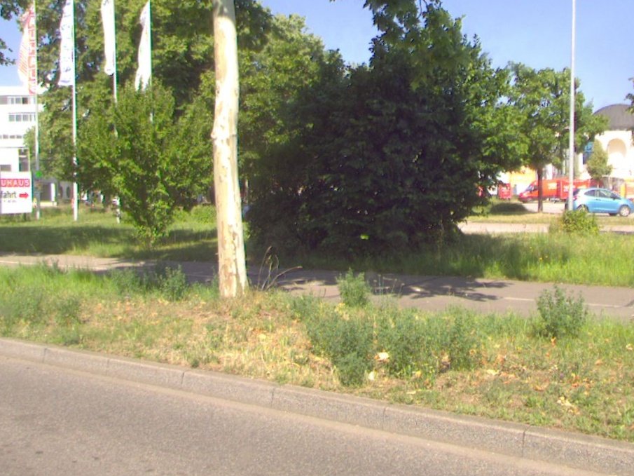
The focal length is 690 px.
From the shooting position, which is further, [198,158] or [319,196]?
[198,158]

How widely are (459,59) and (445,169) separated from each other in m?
4.97

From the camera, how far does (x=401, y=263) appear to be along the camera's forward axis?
47.8 ft

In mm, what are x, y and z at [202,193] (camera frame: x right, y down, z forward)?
(-3346, -1256, 20364)

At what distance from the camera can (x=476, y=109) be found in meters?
15.4

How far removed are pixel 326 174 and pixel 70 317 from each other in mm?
8024

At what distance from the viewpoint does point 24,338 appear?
25.0 feet

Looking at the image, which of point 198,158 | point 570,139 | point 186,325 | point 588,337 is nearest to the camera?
point 588,337

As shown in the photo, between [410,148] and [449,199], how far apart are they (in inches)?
51.5

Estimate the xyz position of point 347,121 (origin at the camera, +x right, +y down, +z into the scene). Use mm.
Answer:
(674, -2436, 14819)

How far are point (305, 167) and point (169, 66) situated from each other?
39176mm

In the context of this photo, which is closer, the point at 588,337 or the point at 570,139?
the point at 588,337

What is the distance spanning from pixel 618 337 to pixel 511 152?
809 cm

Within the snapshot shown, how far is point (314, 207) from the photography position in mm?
16389

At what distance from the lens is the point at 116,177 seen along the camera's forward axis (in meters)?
20.6

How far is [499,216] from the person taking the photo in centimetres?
3720

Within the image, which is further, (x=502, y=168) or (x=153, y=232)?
(x=153, y=232)

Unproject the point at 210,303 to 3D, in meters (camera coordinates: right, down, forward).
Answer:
(-1.44, 0.85, 9.50)

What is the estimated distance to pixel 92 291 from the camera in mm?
10850

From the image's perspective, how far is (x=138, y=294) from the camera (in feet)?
35.4

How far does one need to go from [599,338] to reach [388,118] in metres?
7.38

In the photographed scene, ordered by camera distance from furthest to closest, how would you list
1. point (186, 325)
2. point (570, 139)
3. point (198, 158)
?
point (570, 139) > point (198, 158) > point (186, 325)

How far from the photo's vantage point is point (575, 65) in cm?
3132
